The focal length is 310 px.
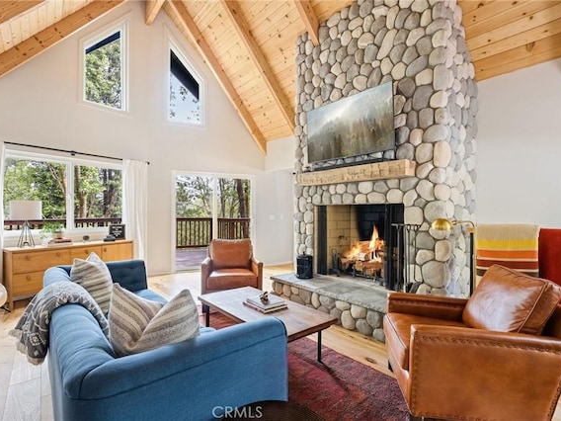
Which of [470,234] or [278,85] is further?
[278,85]

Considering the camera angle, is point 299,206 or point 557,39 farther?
point 299,206

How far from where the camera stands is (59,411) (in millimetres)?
1180

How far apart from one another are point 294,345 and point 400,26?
3.29 meters

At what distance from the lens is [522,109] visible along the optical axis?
316 cm

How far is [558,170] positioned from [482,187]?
632 millimetres

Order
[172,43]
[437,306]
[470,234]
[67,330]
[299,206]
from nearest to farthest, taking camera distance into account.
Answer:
1. [67,330]
2. [437,306]
3. [470,234]
4. [299,206]
5. [172,43]

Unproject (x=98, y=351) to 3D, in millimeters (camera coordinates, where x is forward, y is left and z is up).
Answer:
(1076, 653, -504)

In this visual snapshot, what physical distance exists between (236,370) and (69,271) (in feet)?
6.97

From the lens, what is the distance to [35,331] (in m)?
1.49

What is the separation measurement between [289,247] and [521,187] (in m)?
4.64

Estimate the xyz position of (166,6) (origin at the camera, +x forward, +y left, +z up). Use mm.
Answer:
(5380, 2035, 3635)

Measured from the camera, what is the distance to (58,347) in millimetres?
1169

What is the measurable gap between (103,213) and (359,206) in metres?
4.07

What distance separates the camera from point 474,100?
134 inches

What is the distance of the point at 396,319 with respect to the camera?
2063 millimetres

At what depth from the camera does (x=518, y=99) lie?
10.4 feet

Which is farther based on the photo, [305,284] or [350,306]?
[305,284]

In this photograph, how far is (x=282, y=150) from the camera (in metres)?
6.28

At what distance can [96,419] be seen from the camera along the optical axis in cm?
89

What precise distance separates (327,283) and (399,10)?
9.99 ft

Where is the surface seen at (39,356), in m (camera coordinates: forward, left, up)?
(1.51, 1.22, -0.74)

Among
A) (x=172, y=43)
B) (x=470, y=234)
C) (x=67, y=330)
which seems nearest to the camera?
(x=67, y=330)
